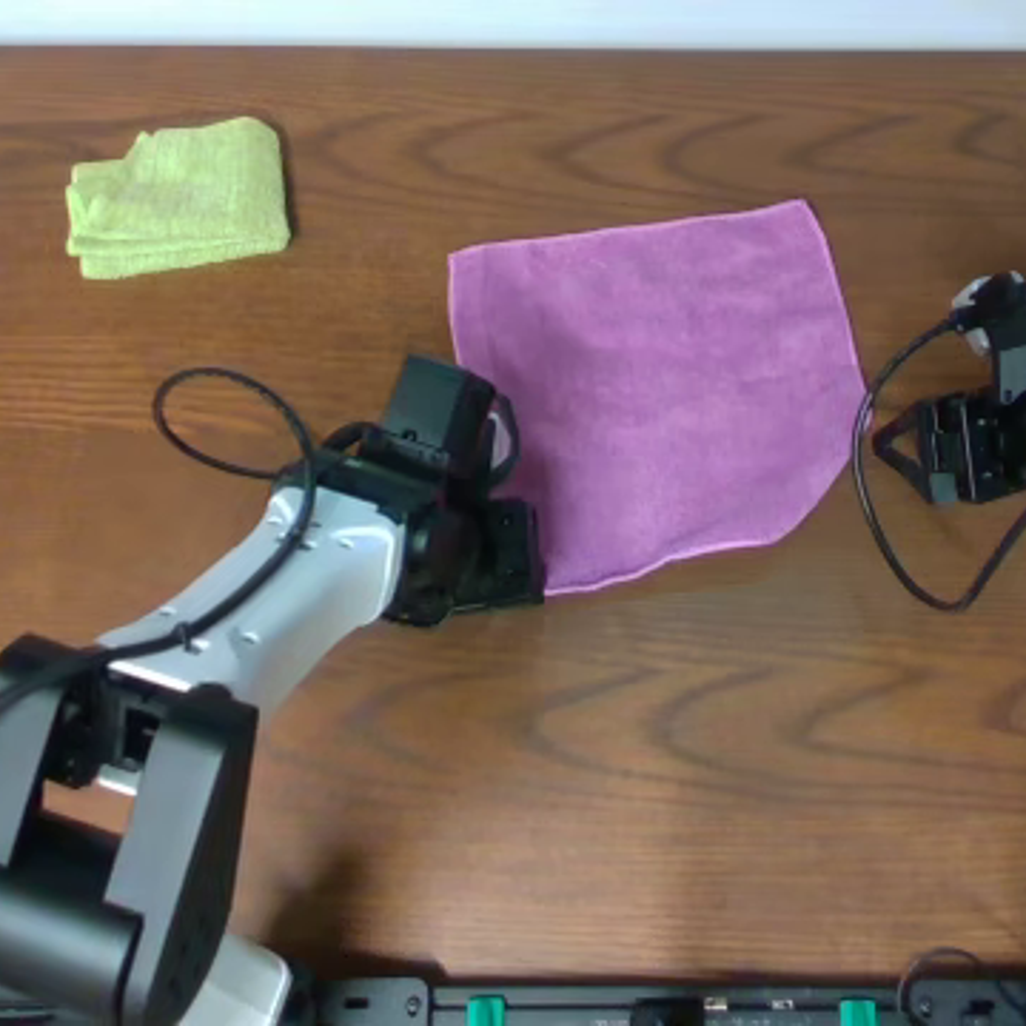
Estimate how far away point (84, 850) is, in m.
0.463
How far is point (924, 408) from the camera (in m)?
0.780
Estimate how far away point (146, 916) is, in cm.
44.0
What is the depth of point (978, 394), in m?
0.764
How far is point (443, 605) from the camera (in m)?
0.816
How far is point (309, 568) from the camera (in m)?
0.562
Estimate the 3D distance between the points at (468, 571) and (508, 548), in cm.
4.2
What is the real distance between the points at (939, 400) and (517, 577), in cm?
27.7
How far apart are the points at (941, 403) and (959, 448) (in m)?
0.031
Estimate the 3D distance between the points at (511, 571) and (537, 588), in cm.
1.9
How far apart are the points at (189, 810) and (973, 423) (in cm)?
49.9
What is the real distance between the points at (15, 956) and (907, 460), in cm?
57.3
